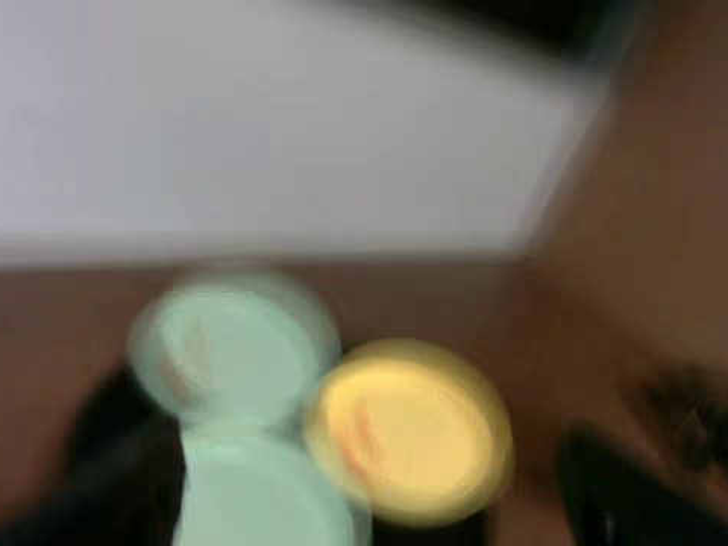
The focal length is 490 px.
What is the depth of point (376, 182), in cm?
82.8
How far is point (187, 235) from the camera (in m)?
0.682
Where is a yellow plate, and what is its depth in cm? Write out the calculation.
Location: (408, 433)
Edge pixels: (343, 364), (484, 504)
Apparent span = √((484 - 343)² + (504 - 364)²) = 199 px
Physical span ≈ 19.7 cm
Depth = focal length × physical span / apparent span = 490 × 19.7 / 199 = 48.5 cm
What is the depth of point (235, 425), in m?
0.449
